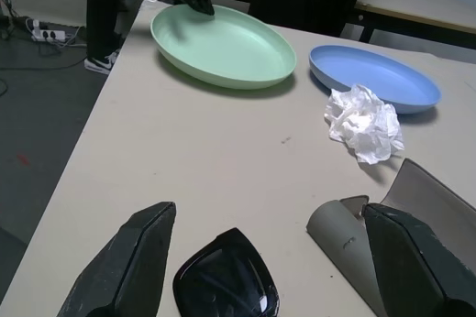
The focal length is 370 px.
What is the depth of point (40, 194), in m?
1.187
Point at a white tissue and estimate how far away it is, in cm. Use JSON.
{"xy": [363, 122], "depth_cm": 37.0}
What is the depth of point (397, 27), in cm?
116.9
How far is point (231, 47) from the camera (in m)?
0.532
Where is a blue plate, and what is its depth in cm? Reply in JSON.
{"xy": [341, 67], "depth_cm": 55.4}
